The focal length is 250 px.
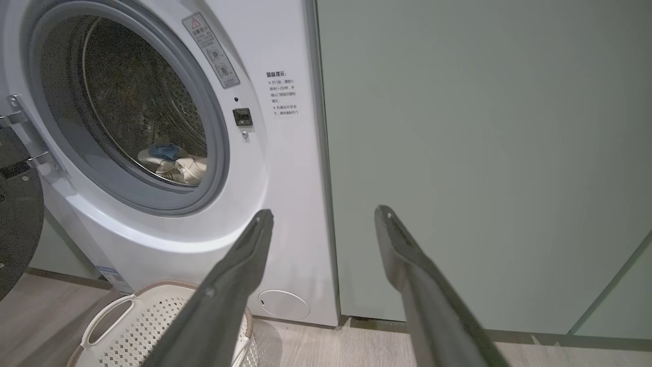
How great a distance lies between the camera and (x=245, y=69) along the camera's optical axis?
271 millimetres

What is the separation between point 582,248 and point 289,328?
0.56m

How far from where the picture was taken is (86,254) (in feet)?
1.87

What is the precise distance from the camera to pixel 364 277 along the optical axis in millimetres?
427

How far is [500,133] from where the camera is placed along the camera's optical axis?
266 mm

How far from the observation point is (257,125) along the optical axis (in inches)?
12.75

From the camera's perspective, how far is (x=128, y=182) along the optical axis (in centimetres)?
47.2

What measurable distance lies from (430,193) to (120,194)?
0.53m

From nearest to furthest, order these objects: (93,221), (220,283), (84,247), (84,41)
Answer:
(220,283)
(84,41)
(93,221)
(84,247)

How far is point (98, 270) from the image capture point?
639 mm

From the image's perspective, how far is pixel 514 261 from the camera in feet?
1.18

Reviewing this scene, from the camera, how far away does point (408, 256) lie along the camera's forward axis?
0.256 ft

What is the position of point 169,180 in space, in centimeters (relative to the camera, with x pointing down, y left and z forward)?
(-0.5, 32.1, 51.1)

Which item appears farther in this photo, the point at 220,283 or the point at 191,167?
the point at 191,167

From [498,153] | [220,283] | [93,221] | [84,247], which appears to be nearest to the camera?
[220,283]

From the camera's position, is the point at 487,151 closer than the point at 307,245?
Yes

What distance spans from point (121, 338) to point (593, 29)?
0.84 m

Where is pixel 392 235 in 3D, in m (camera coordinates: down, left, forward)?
(0.018, -0.024, 0.087)

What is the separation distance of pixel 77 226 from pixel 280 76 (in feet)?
1.87

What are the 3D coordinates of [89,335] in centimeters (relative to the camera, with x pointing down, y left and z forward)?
(27.7, 42.8, 42.7)

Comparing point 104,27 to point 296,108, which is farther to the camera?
point 104,27

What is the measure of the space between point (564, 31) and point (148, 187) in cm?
64.3

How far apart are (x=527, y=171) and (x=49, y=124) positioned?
70.4 centimetres
